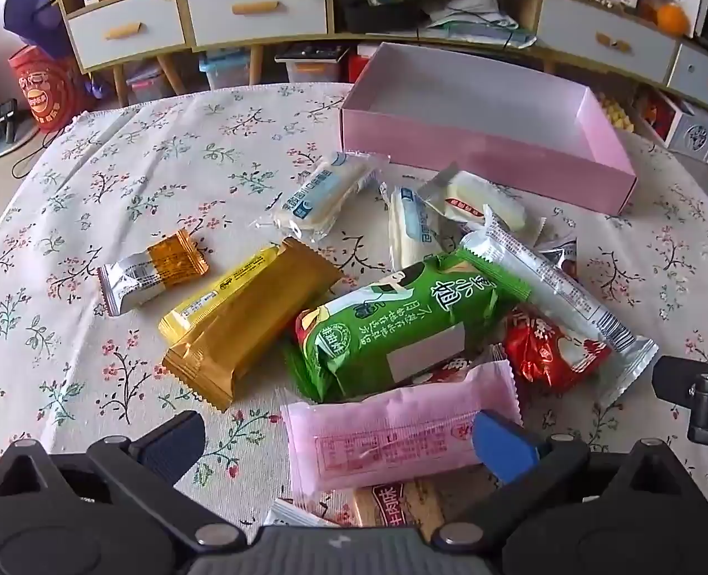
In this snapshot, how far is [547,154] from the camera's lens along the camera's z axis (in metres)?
0.29

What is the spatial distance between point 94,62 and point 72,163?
91.9 cm

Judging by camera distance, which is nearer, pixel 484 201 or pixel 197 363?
pixel 197 363

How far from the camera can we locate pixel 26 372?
21.0cm

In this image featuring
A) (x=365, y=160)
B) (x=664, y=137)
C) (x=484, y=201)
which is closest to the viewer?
(x=484, y=201)

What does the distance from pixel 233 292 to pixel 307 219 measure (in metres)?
0.08

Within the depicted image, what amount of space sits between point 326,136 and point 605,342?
282 millimetres

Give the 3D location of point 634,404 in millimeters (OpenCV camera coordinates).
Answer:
(171, 67, 202)

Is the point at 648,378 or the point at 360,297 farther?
the point at 648,378

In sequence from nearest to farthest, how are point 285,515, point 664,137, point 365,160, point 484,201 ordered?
point 285,515, point 484,201, point 365,160, point 664,137

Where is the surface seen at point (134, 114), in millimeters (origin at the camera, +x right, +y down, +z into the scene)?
(-257, -211, 413)

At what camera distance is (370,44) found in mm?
974

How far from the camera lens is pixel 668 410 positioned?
197 mm

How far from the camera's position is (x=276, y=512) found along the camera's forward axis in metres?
0.17

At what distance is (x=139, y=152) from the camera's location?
35.7 cm

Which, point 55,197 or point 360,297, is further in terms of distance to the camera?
point 55,197

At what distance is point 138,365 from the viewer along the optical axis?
0.22m

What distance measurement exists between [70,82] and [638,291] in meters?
1.55

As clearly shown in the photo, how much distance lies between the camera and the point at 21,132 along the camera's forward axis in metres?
1.10

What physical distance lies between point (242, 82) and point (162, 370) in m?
1.10

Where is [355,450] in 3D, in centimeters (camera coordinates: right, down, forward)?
(0.1, 6.2, 15.0)

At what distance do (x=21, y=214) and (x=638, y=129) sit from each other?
5.120 ft

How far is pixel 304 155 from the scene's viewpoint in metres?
0.34
